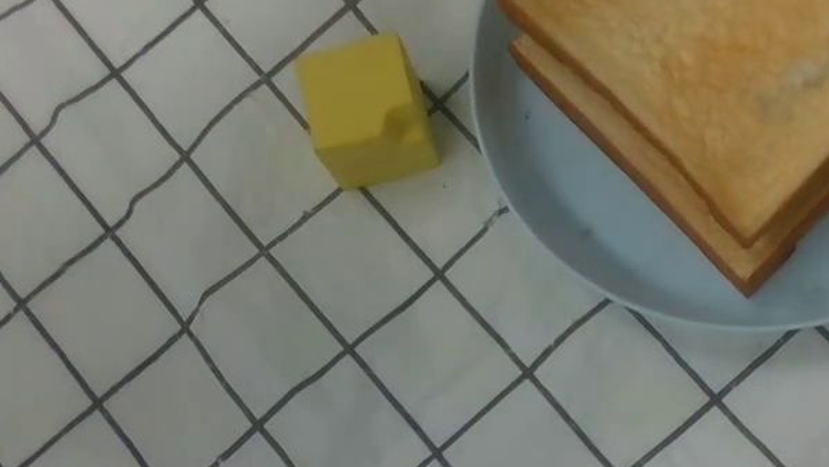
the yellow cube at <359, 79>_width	3.7 centimeters.
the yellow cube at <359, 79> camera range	40.8 centimeters.
